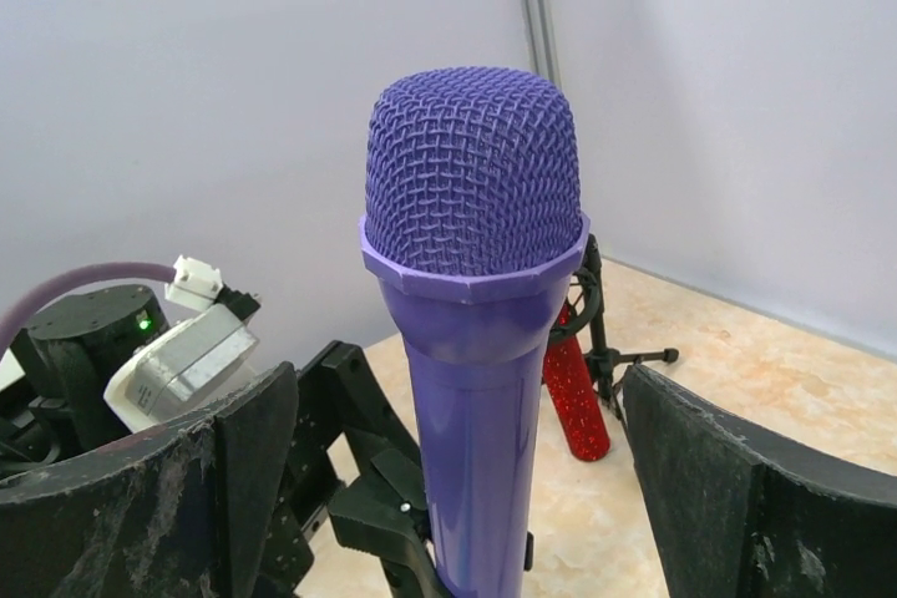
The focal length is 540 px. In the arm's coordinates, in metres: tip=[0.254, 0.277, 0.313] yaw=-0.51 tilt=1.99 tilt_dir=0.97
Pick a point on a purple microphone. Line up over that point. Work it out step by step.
Purple microphone: at (475, 249)
Spot straight below the gripper: (504, 561)
Offset right in the image ~ 0.013 m (as if seen from straight overhead; perspective puts the point's pixel left of the landing spot)
Offset up in the image ~ -0.034 m (as if seen from straight overhead; perspective puts the point's pixel above the landing spot)
Image right, in the arm's axes = (cos(yaw), sin(yaw)) = (cos(-0.51), sin(-0.51)) = (0.873, -0.488)
Image up, in the arm's axes = (-sin(yaw), cos(yaw)) = (0.488, 0.873)
Move = offset right * image right + offset up * image up = 0.013 * (0.873, -0.488) + (-0.034) * (0.488, 0.873) = (-0.005, -0.036) m
New position = tip + move = (0.254, 0.277) + (-0.005, -0.036) = (0.249, 0.241) m
Length of the move = sqrt((-0.005)**2 + (-0.036)**2) = 0.036 m
Lined up before the move (within 0.02 m)? 0.036 >= 0.02, so no
